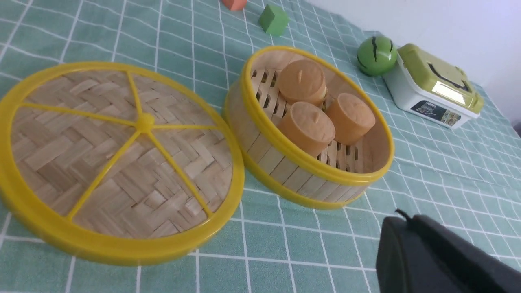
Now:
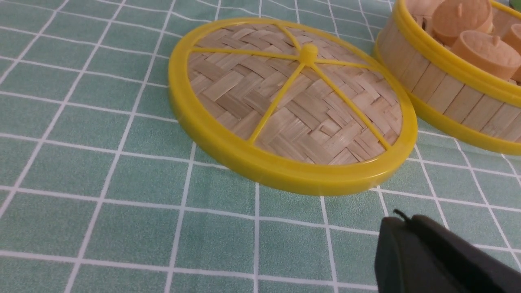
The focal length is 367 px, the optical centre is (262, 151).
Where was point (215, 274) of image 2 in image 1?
out of view
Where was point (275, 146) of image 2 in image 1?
[95, 221]
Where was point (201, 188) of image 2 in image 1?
[9, 267]
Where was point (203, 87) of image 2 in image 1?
[26, 153]
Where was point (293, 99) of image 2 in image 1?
[122, 170]
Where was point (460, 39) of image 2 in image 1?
[290, 112]
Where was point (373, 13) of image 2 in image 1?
[235, 56]
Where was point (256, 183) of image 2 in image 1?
[73, 256]
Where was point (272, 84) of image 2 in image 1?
[103, 153]
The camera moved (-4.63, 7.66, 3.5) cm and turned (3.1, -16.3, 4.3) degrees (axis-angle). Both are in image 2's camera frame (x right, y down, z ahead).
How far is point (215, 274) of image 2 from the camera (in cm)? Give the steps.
Match in image 1: out of view, so can't triangulate
Depth by eye: about 20.2 cm
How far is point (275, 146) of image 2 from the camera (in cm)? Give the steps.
Match in image 1: (95, 221)
Lens distortion: small
Corrected for the turn = (95, 221) rotated by (-3.1, 16.3, -4.3) degrees = (214, 243)
Shift in y = 243 - 146 = 97 px
Pixels from centre = 243 - 151 = 92 px
Depth = (focal length * move down - pixels from centre * move ahead) / shift = (367 * 7.66 - 92 * 3.5) / 97 = (2811.22 - 322) / 97 = 2489.22 / 97 = 25.7 cm
